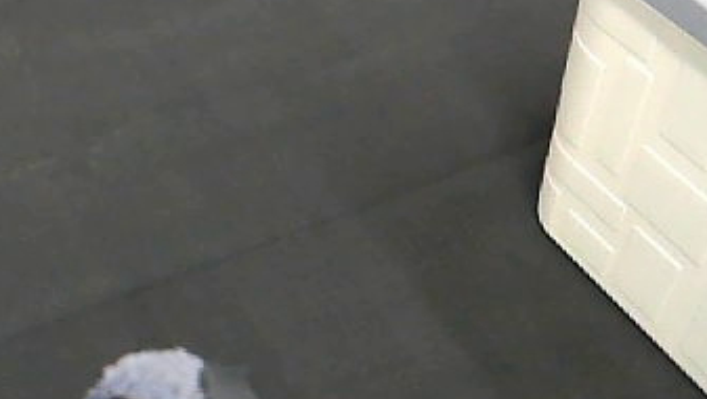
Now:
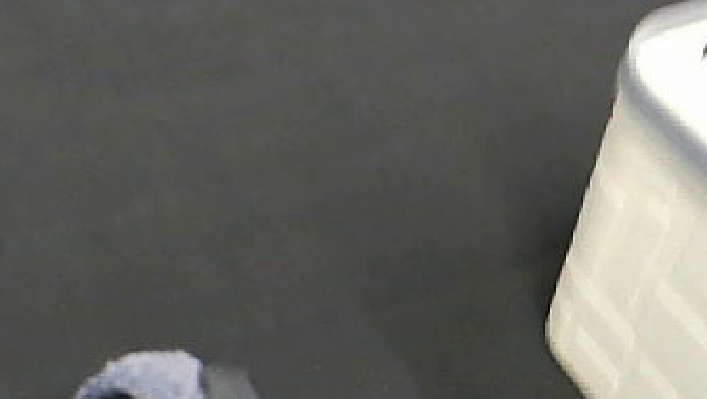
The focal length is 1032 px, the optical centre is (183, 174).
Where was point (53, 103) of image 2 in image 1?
[22, 43]
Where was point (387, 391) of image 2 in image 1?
[382, 288]
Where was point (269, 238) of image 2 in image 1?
[252, 153]
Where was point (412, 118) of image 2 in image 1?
[386, 26]
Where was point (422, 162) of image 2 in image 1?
[400, 67]
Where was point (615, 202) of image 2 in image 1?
[596, 65]
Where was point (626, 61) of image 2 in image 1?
out of view
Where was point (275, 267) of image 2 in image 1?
[260, 180]
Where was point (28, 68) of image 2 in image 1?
out of view
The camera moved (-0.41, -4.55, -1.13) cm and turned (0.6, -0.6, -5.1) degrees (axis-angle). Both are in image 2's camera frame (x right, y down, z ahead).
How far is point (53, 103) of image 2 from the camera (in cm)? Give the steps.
In image 1: (22, 43)
Lens distortion: small
Without the rotation = (22, 43) rotated by (-0.6, 0.6, 5.1) degrees = (45, 41)
Disparity in y = 41 − 103 = -62 px
Pixels from centre = 41 − 174 = -133 px
Depth = (focal length × move down − pixels from centre × move ahead) / disparity = (1032 × (-4.55) − (-133) × (-1.13)) / (-62) = (-4695.6 − 150.29) / (-62) = -4845.89 / (-62) = 78.2 cm
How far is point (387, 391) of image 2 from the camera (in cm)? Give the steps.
In image 1: (382, 288)
Lens distortion: small
Without the rotation = (382, 288) rotated by (-0.6, 0.6, 5.1) degrees = (382, 317)
Disparity in y = 317 − 391 = -74 px
Pixels from centre = 317 − 174 = 143 px
Depth = (focal length × move down − pixels from centre × move ahead) / disparity = (1032 × (-4.55) − 143 × (-1.13)) / (-74) = (-4695.6 − (-161.59)) / (-74) = -4534.01 / (-74) = 61.3 cm
